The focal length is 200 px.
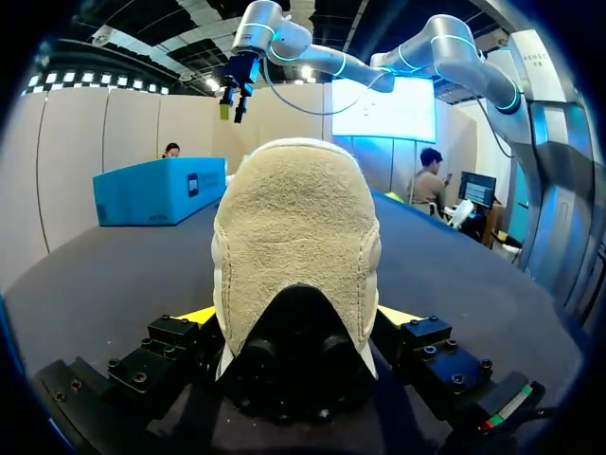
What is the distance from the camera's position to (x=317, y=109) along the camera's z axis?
199.5 cm

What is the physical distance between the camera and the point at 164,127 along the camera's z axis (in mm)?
1810

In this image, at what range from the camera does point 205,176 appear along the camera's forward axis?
50.0 cm

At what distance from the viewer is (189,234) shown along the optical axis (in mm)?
313

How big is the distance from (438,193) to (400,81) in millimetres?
1141

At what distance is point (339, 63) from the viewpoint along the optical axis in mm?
490

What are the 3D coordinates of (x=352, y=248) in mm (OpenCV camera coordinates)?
(15, 5, 59)

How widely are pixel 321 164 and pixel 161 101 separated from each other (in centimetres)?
286.3

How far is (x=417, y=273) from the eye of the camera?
0.211 meters

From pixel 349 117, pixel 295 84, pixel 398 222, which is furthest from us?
pixel 295 84

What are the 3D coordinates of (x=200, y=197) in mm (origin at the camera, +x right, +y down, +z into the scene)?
(-266, -91, 475)

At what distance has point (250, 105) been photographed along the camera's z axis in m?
2.153

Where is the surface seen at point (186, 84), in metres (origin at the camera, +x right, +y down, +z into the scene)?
(-2.464, -3.148, 2.866)

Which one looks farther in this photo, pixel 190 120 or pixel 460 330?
pixel 190 120

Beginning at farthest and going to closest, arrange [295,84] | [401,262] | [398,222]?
[295,84]
[398,222]
[401,262]

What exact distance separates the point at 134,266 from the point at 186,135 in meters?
2.612

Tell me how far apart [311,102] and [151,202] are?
7.322 ft

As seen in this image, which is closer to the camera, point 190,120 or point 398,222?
point 398,222

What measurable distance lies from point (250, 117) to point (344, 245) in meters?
2.685

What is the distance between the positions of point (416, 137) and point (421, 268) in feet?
5.804

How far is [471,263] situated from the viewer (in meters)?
0.222

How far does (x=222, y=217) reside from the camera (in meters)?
0.061

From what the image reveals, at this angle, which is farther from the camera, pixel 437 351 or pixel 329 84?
pixel 329 84
